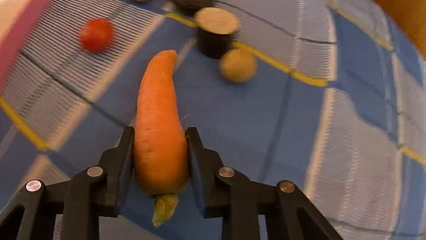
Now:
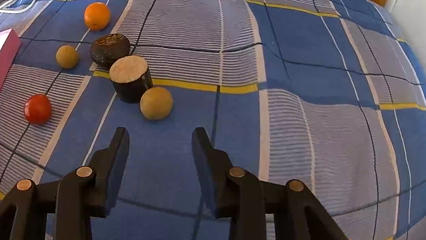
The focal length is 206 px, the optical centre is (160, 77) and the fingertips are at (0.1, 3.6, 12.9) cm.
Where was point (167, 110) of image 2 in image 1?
[247, 76]
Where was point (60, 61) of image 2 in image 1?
out of view
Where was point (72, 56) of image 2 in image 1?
out of view
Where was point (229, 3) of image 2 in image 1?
out of view
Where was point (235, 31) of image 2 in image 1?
[313, 23]
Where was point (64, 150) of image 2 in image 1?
[123, 89]
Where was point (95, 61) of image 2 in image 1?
[175, 1]
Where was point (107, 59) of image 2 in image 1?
[188, 3]
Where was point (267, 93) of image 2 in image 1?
[333, 93]
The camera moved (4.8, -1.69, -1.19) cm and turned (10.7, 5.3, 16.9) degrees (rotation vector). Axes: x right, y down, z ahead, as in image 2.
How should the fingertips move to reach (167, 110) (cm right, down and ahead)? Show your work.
Same point in image 1: (247, 76)
Lens distortion: too large to triangulate
Depth by eye ≈ 16.1 cm
Right of the camera = (x - centre x) · depth / focal length = (167 - 160) · 16.1 / 206 = 0.5 cm
Down from the camera = (y - centre y) · depth / focal length = (110 - 77) · 16.1 / 206 = 2.6 cm
From the fingertips = (right, down, depth) - fingertips = (0.5, 2.6, 16.1) - (0.1, 3.6, 12.9) = (0.4, -1.0, 3.2) cm
Between the fingers? no
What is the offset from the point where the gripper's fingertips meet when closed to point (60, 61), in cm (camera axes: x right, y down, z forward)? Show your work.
Same point in image 1: out of view, so can't triangulate
Depth by eye ≈ 21.4 cm
Right of the camera ≈ -11.3 cm
Down from the camera ≈ -1.9 cm
From the fingertips = (right, down, depth) - fingertips = (-11.3, -1.9, 21.4) - (0.1, 3.6, 12.9) = (-11.4, -5.5, 8.5) cm
Between the fingers? no
